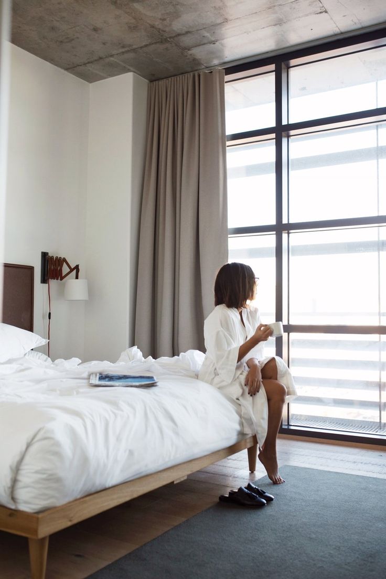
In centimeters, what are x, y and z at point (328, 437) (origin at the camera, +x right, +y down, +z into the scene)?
(97, 106, 393)

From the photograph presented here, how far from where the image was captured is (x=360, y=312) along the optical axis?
402 centimetres

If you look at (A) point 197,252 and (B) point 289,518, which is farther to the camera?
(A) point 197,252

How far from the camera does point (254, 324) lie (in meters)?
3.03

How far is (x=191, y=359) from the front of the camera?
3010 mm

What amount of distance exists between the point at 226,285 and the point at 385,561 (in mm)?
1492

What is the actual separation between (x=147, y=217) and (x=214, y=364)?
2.15 metres

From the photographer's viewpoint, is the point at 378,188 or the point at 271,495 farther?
the point at 378,188

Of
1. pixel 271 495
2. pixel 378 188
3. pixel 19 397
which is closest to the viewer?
pixel 19 397

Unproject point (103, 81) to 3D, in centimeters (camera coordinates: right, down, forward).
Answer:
(-79, -183, 482)

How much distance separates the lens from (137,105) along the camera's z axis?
4699 millimetres

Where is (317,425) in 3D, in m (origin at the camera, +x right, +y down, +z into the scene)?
(0.93, 1.02, 4.10)

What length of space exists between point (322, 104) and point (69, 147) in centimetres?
211

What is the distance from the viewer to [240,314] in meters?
2.98

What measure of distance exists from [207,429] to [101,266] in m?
2.61

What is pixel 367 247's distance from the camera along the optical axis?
13.2 ft

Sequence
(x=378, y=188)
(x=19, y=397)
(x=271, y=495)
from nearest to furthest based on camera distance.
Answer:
(x=19, y=397)
(x=271, y=495)
(x=378, y=188)

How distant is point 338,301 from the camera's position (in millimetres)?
4117

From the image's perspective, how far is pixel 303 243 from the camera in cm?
428

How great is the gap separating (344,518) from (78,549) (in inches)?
42.5

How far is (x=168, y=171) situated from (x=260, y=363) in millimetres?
2259

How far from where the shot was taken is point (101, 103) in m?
4.81

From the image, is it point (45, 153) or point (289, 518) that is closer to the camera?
point (289, 518)
